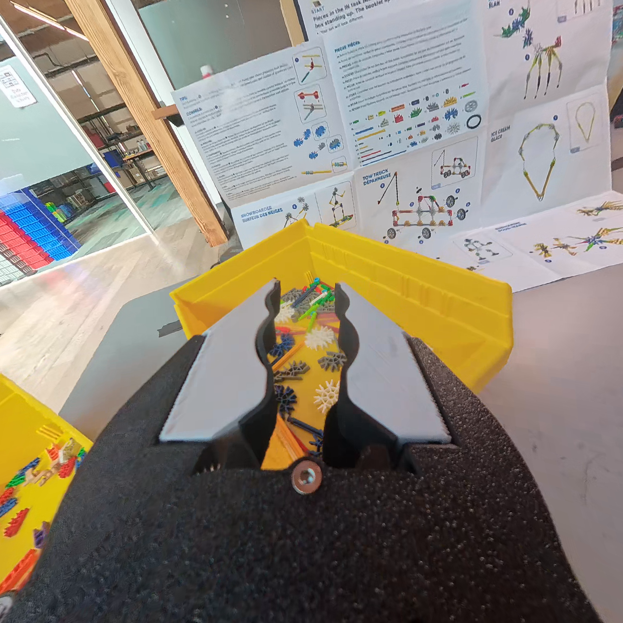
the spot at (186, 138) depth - 291 cm.
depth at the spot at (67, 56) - 414 cm.
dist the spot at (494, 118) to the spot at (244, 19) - 372 cm.
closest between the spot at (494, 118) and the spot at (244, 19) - The spot at (494, 118).
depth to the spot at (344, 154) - 34 cm.
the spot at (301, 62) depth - 30 cm.
